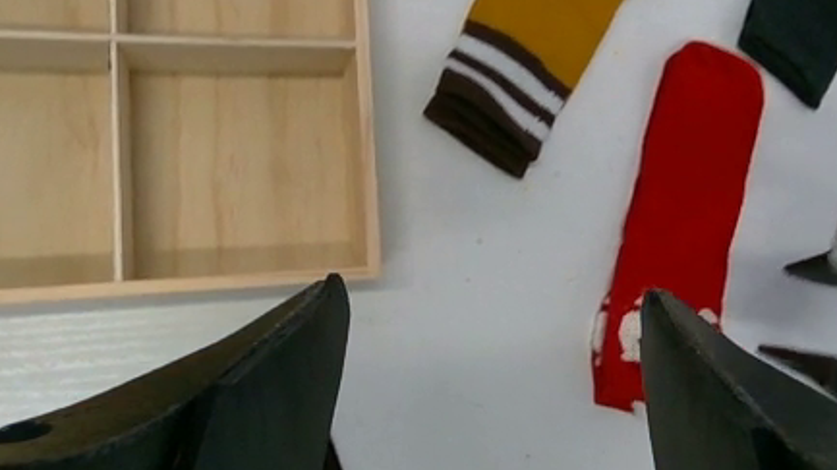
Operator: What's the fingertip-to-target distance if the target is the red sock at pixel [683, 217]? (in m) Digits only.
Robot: 0.353
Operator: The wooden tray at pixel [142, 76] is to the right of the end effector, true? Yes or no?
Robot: No
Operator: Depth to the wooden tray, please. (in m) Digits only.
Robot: 0.376
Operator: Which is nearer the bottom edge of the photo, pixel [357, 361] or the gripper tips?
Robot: Pixel [357, 361]
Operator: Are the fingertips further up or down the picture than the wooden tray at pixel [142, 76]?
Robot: Down
